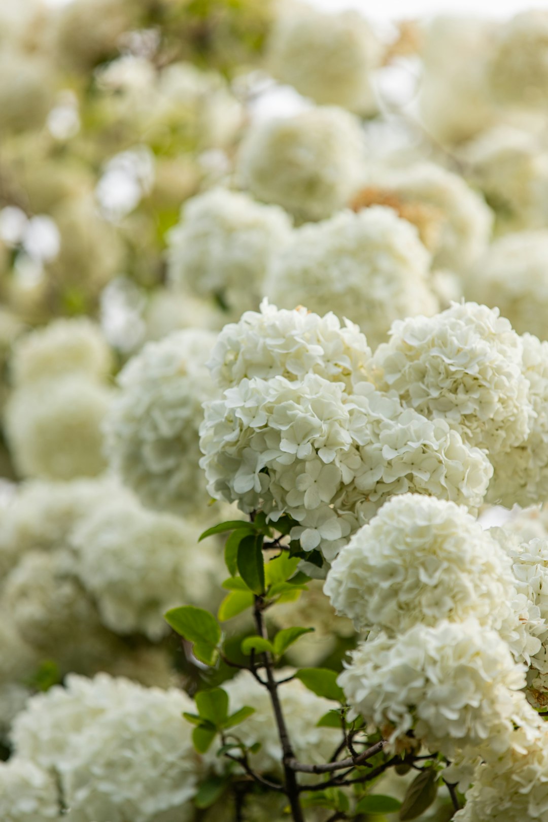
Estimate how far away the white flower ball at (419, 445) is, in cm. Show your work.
Opposite edges: (355, 472), (492, 471)
Real size: about 9.7 cm
Size in pixels = sqrt((492 - 355)^2 + (472 - 471)^2) = 137 px
Focal length: about 2600 px
Distance from the camera = focal length * real size / size in pixels = 2600 * 9.7 / 137 = 184.1 cm
